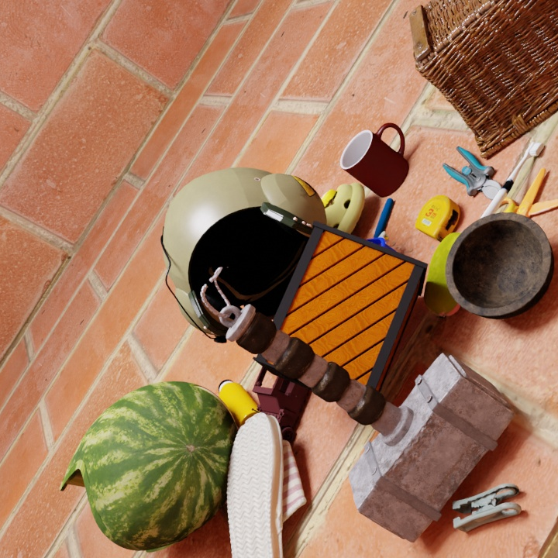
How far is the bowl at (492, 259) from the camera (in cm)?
79.6
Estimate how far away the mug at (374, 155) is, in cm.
112.5
